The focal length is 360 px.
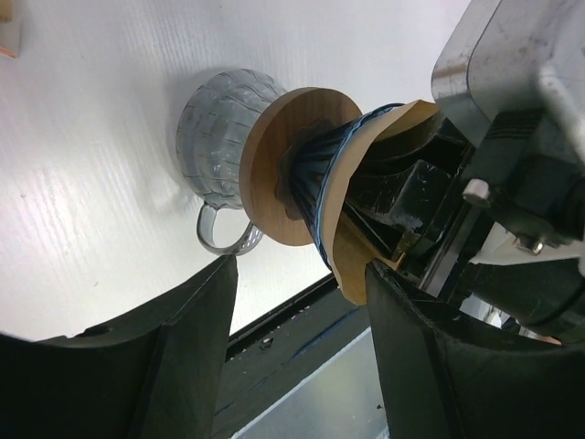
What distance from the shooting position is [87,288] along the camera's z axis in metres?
0.26

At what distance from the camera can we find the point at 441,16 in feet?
1.36

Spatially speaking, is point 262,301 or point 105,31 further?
point 262,301

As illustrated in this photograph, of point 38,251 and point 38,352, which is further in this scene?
point 38,251

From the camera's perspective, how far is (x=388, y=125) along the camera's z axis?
145mm

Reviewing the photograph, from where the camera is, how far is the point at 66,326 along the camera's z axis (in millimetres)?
262

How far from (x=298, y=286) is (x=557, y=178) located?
1.214 ft

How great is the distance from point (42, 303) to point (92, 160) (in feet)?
0.35

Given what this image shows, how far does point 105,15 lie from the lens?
8.36 inches

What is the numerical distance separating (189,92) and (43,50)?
89mm

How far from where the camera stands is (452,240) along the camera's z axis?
0.367 ft

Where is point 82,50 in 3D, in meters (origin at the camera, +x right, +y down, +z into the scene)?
(-0.128, -0.101, 0.211)

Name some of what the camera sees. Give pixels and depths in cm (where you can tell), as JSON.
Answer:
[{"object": "coffee filter", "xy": [351, 261]}, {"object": "jug", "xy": [215, 128], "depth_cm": 23.5}, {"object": "table", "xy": [90, 165], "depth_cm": 23.6}, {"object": "wooden ring", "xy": [273, 155]}, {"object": "ribbed dripper", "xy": [313, 187], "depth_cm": 17.3}]

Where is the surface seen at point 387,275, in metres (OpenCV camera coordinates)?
(0.030, 0.018, 0.118)

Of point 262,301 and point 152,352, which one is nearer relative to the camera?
point 152,352

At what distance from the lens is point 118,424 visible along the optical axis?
61 millimetres

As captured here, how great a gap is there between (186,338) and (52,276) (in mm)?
215

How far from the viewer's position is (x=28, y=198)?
0.22 meters
